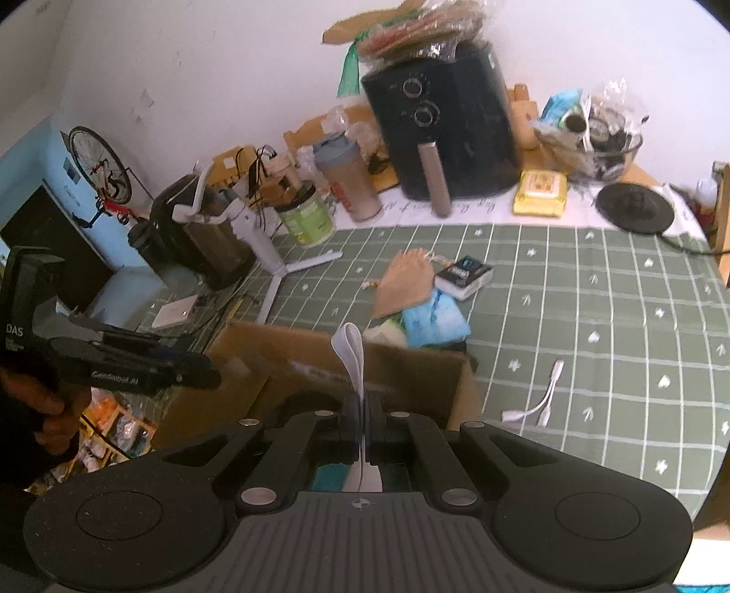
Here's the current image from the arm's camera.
- Which object, the spot at 134,174 or the spot at 520,190, has more distance to the camera?
= spot at 134,174
- Report the depth value at the spot at 653,330. Answer in centimeters. Digits only.
= 30.7
- Taking the spot at 112,412 as the reference, how far behind it is the spot at 112,316 in depth, in centimeters? Digits only.
= 165.2
- Say the depth of the spot at 441,335. Answer in centimeters. Digits only.
= 41.6
- In this picture, how far from the camera is the spot at 114,367, in centimeters? Digits only.
= 18.3
- Work out how far the spot at 134,174 is from the spot at 520,190. Answer in centimeters. Digits only.
= 221.5
